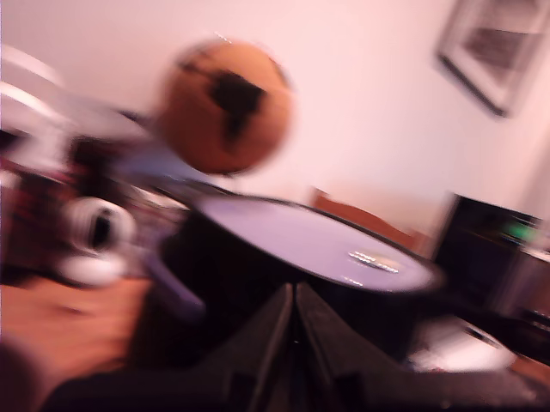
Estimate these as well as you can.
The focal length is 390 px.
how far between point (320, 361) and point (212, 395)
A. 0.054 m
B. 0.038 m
B
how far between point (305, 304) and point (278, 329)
0.016 m
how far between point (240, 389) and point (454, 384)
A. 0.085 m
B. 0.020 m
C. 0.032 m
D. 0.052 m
C
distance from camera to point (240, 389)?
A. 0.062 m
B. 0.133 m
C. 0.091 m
A
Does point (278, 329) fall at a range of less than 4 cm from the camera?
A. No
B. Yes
A
